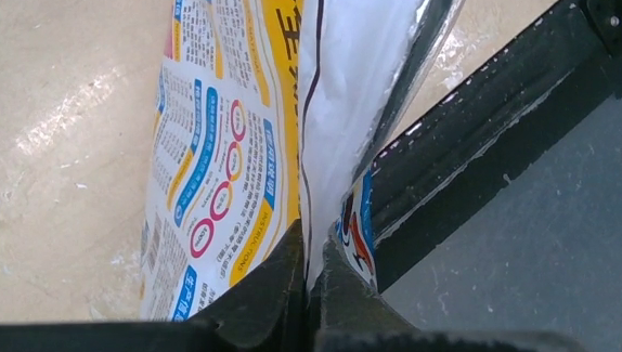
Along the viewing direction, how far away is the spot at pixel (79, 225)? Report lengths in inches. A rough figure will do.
15 in
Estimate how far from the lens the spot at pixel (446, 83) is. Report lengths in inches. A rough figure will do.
17 in
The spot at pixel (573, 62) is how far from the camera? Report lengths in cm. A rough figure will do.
43 cm
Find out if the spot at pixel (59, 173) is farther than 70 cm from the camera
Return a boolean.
false
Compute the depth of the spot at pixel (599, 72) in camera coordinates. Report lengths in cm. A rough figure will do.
44 cm
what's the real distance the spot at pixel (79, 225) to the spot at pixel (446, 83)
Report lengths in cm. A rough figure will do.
34 cm
